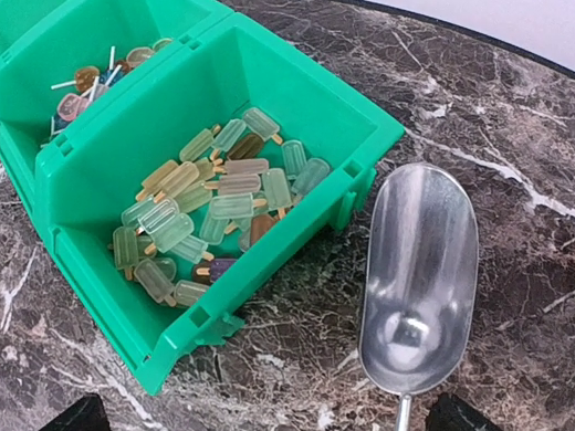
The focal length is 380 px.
(1) Tell me how far it is between the spot at x=131, y=366 and the spot at x=93, y=282. I need it in cm.
Solution: About 5.0 cm
(2) What's the length of the vector from the spot at x=192, y=315 to the spot at x=321, y=212? I need it in cm.
Solution: About 6.7 cm
(3) How far is the spot at x=118, y=114 from me, looking through this camera? I need it in cm.
Solution: About 17.9 cm
(4) Please tell me the depth of the spot at x=131, y=366 as seen from the camera. I need it in cm.
Solution: About 17.8 cm
(5) Tell me whether the spot at x=321, y=212 is closer to the camera than the spot at x=198, y=210. Yes or no?
Solution: Yes
(6) Depth estimate for the spot at x=192, y=315, please. I need it in cm.
Solution: About 14.5 cm
